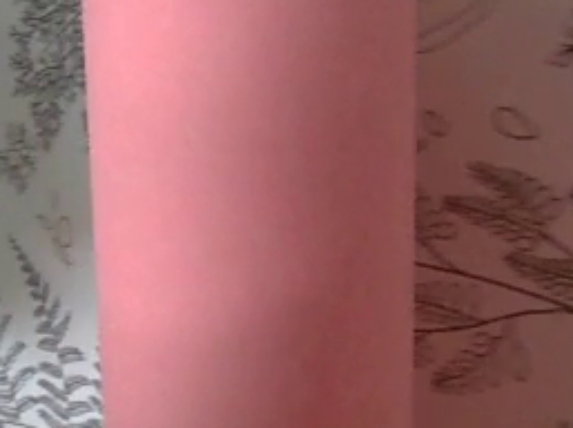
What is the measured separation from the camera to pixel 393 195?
2.12 inches

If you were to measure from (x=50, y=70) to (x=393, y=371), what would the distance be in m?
0.174

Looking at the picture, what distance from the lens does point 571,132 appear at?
0.386 ft

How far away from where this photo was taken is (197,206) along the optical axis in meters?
0.051

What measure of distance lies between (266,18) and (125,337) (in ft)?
0.069

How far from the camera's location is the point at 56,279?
0.210m

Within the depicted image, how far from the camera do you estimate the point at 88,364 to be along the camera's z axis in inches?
7.90

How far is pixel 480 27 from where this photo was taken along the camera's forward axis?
0.128m

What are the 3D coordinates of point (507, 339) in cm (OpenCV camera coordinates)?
(3.1, 1.8, 12.3)

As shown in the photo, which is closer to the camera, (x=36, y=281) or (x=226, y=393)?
(x=226, y=393)

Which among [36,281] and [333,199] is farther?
[36,281]

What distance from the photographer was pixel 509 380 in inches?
4.84

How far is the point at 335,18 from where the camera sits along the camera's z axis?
0.051 m

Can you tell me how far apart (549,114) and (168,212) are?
0.081 m

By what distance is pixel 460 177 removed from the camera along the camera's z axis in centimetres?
13.0

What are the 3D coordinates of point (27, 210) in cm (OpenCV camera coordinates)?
(-6.5, -0.1, 22.0)

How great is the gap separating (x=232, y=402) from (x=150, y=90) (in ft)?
0.062

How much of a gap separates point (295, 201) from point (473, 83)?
0.276 ft

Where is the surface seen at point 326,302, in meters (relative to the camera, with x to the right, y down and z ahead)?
(0.002, 0.005, 0.051)

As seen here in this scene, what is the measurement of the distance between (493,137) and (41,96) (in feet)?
0.415

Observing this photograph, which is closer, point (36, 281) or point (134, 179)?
point (134, 179)
